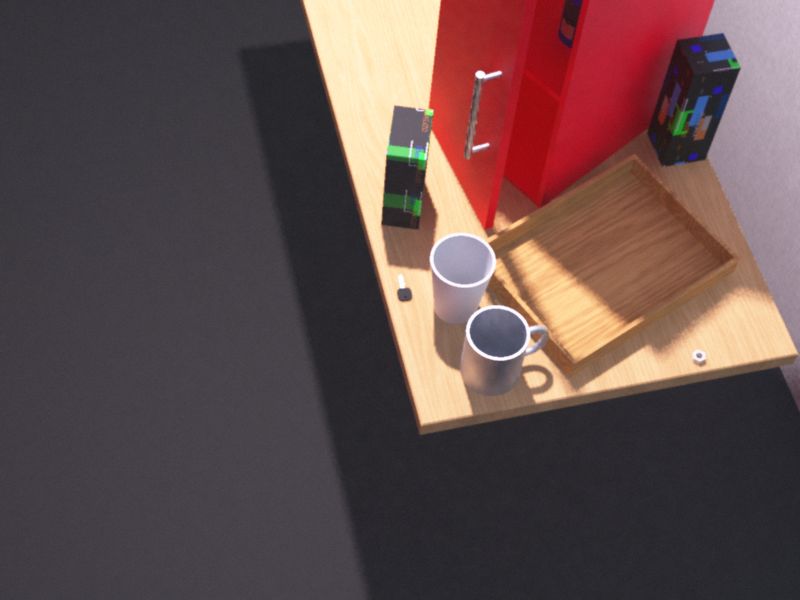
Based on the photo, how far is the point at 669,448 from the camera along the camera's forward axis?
2637 mm

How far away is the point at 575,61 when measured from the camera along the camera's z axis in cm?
175.0

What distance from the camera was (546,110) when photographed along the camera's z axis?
210.8 cm

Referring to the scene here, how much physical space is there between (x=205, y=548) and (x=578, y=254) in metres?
0.947

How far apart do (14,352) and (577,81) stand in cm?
138.0

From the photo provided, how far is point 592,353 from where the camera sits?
184.5cm

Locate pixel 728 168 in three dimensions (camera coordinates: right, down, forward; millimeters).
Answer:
(685, -274, 2832)

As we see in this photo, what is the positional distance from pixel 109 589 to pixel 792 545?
1.259 metres

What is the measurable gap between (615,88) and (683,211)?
0.717 ft

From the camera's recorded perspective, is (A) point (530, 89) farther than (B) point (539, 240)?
Yes

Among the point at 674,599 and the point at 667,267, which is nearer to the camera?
the point at 667,267

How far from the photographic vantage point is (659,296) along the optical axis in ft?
6.357

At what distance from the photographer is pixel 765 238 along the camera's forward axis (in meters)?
2.718

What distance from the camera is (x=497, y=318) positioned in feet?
5.976

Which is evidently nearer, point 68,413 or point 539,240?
point 539,240

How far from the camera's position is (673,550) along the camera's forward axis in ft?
8.271

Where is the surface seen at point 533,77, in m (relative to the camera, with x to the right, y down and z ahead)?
(0.181, -0.301, 1.840)
